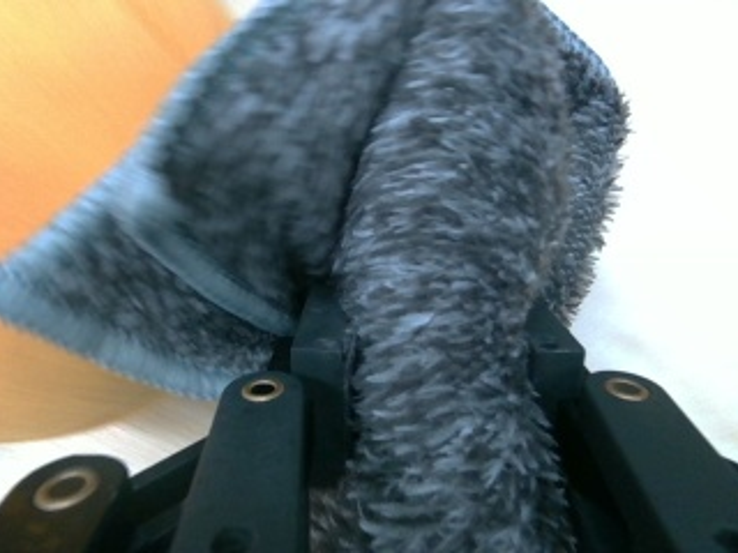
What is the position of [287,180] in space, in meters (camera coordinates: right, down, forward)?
(-0.014, -0.016, 0.085)

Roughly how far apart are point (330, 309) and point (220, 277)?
0.020 metres

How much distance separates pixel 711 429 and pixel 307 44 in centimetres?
14.1

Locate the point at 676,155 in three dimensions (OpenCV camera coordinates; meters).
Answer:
(0.105, -0.041, 0.169)

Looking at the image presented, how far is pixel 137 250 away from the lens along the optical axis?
79 millimetres

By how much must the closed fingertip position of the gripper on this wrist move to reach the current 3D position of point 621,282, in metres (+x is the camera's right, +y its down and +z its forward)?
(0.068, -0.005, 0.040)

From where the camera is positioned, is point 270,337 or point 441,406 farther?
point 270,337

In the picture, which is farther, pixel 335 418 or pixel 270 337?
pixel 270 337

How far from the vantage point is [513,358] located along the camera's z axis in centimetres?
7.5

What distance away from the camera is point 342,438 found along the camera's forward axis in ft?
0.242

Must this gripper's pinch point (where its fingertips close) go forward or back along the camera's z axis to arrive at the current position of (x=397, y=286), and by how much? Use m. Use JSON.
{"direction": "back", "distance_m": 0.036}

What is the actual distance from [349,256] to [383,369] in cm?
2.0

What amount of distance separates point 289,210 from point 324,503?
4.7 cm

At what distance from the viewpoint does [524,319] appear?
0.080 m

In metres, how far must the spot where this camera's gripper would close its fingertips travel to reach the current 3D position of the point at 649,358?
0.080

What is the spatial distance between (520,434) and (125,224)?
66mm

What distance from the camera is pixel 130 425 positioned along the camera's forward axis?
0.434 feet

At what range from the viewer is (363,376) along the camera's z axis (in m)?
0.074

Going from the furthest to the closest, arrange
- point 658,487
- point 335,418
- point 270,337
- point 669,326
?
point 669,326 → point 270,337 → point 335,418 → point 658,487

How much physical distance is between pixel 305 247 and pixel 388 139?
24 mm

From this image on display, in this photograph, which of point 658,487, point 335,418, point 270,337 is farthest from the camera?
point 270,337

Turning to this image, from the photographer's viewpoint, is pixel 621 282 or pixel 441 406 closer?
pixel 441 406

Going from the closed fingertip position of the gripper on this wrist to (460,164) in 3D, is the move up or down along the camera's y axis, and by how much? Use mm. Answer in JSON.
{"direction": "up", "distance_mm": 24}

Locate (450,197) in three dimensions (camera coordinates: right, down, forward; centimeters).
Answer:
(1.3, -1.2, 7.8)

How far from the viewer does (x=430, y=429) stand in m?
0.069

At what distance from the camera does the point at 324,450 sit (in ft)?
0.245

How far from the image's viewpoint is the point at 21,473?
0.451 ft
